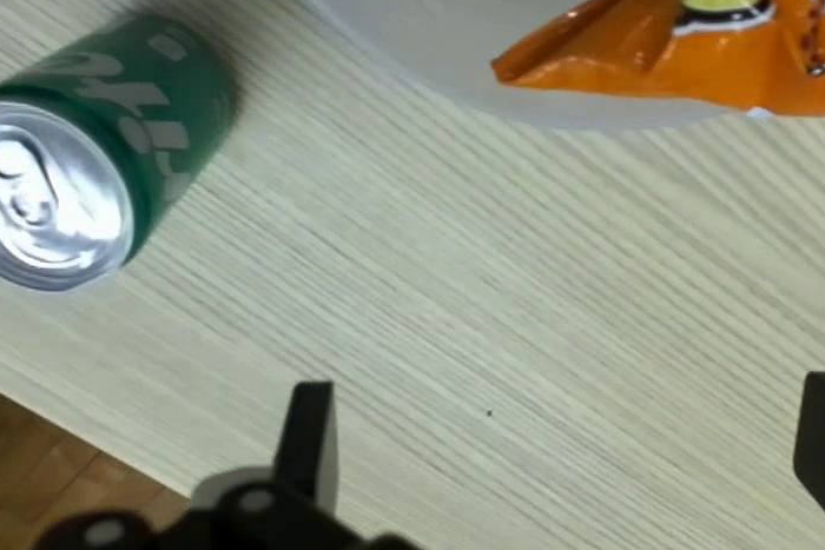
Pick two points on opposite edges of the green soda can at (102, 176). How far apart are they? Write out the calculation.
Physical size ≈ 5.6 cm
Endpoints: (39, 62), (142, 247)
Apparent size = sqrt((142 - 39)^2 + (247 - 62)^2) = 212 px
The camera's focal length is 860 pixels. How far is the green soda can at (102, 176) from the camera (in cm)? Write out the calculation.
Distance from the camera = focal length * physical size / apparent size = 860 * 5.6 / 212 = 22.7 cm
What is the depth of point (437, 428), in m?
0.385
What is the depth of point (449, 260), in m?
0.342
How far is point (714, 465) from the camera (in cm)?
38.5
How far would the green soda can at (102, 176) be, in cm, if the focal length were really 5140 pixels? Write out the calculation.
Distance from the camera = focal length * physical size / apparent size = 5140 * 5.6 / 212 = 135.8 cm
